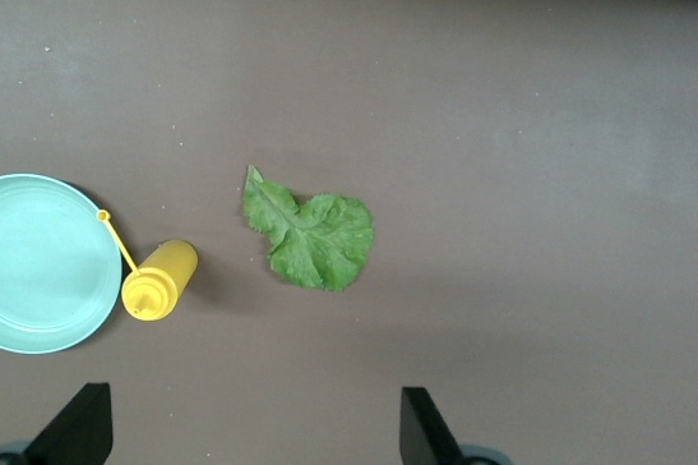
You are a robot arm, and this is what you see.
If the arm carries something sideways from the green lettuce leaf to the yellow squeeze bottle at column 155, row 285, which direction does it move across the picture, right or left?
A. left B. right
Answer: A
Going to the yellow squeeze bottle at column 155, row 285 after the green lettuce leaf, would the gripper head right or left?
A. right B. left
Answer: B
